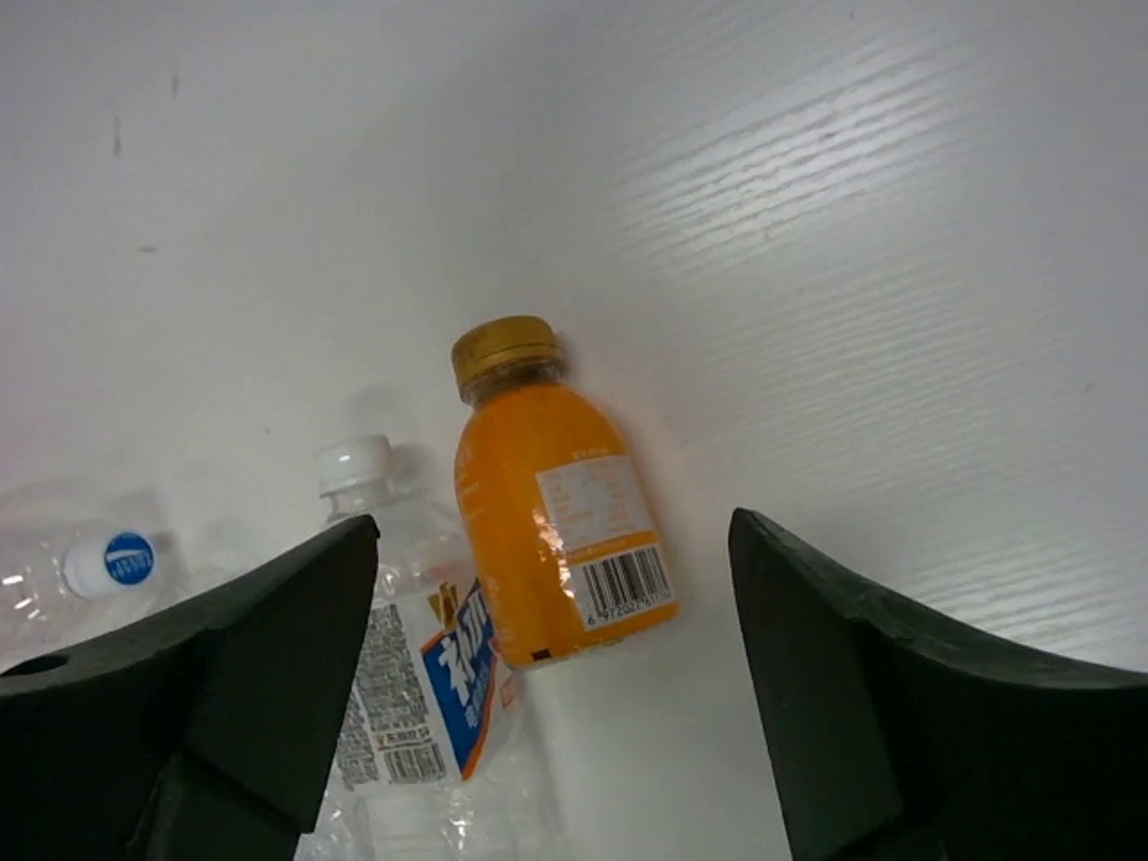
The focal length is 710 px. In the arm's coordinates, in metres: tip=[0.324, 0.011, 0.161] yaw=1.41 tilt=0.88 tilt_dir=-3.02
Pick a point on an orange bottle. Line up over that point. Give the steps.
Orange bottle: at (558, 512)
Going straight down, the gripper lands at: (680, 469)
Error right in the image: about -0.027 m
Error up in the image: about -0.009 m
Image right, in the arm's axes = (cos(yaw), sin(yaw)) = (cos(1.41), sin(1.41)) = (0.160, 0.987)
Image up, in the arm's axes = (-sin(yaw), cos(yaw)) = (-0.987, 0.160)
Move = error right * image right + error up * image up = -0.027 * (0.160, 0.987) + (-0.009) * (-0.987, 0.160) = (0.005, -0.028) m
Goal = tip + move = (0.324, 0.011) + (0.005, -0.028) = (0.329, -0.017) m
Length of the move = sqrt(0.005^2 + (-0.028)^2) = 0.028 m
Already lined up (within 0.02 m)? 0.028 >= 0.02, so no
